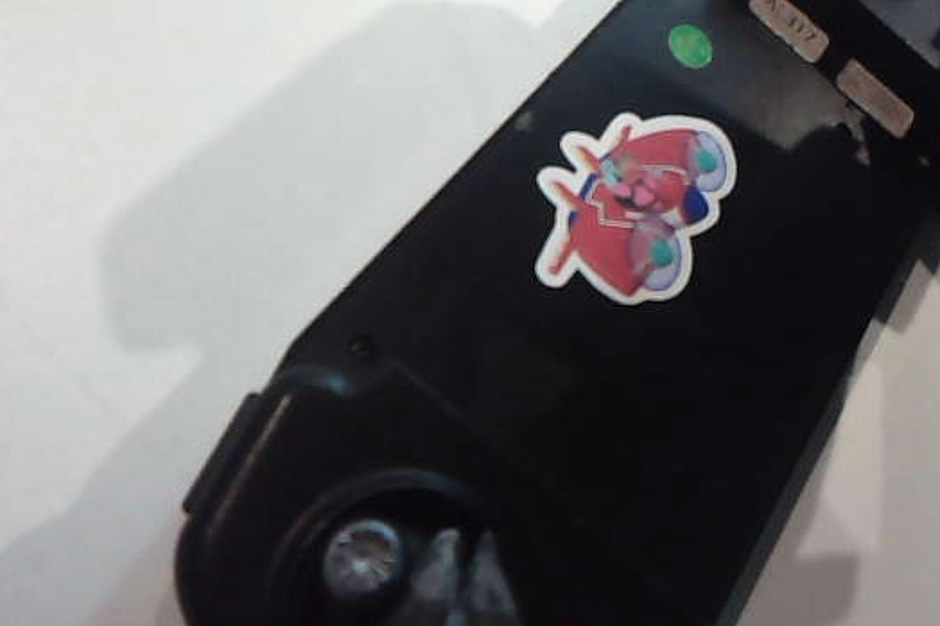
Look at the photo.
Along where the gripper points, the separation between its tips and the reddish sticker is 7.2 cm.
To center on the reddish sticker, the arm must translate right.
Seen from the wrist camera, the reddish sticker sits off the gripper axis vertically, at 1.6 cm up.
